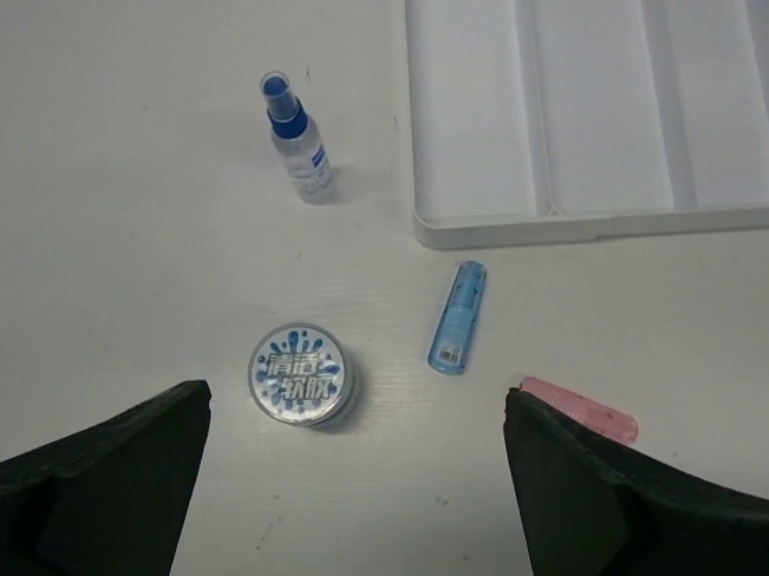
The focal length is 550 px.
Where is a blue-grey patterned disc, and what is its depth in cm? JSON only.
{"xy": [302, 375], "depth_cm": 33.5}
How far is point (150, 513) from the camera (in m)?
0.113
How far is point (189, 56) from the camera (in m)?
0.467
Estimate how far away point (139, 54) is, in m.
0.471
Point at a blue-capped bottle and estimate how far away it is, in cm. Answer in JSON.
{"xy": [299, 139], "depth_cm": 34.6}
